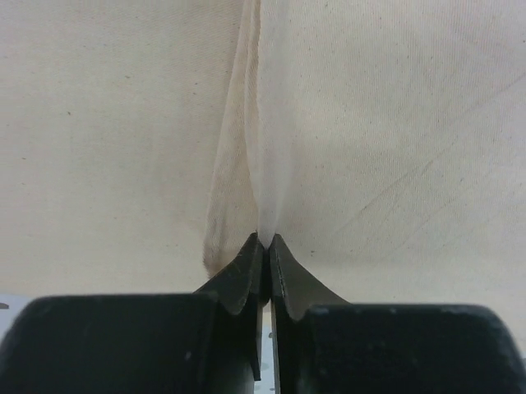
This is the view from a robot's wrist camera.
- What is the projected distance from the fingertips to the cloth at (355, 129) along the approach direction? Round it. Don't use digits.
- four centimetres
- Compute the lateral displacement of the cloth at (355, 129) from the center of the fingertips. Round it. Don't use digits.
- four centimetres to the right
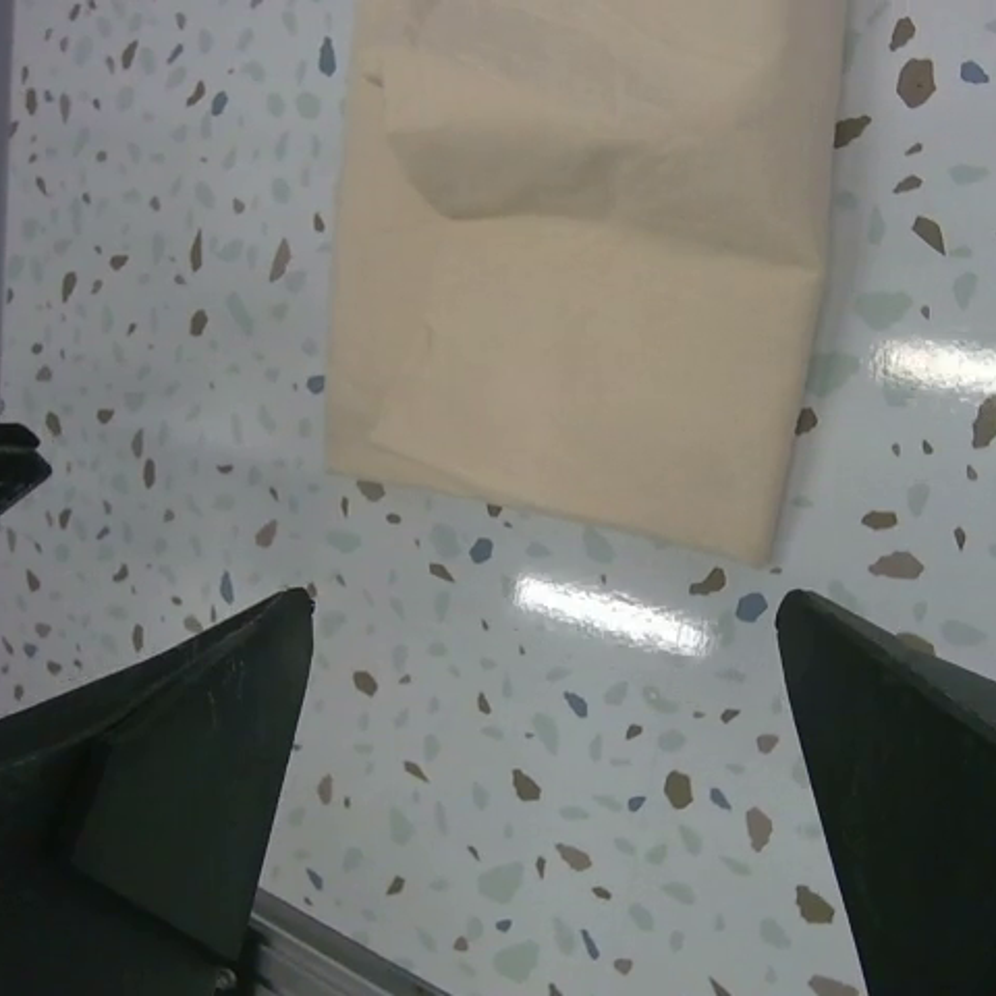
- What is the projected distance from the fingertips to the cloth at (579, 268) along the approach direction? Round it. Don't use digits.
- twenty-four centimetres
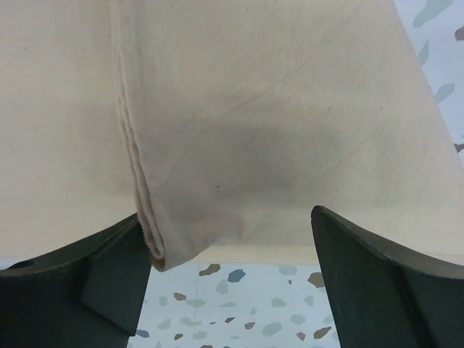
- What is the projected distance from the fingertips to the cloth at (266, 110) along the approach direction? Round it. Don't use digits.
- five centimetres
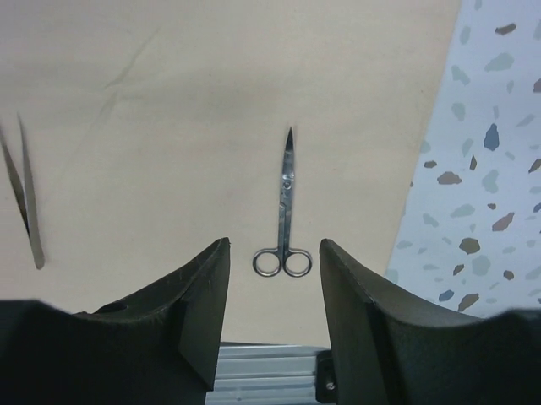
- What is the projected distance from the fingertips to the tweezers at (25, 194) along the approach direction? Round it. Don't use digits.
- nine centimetres
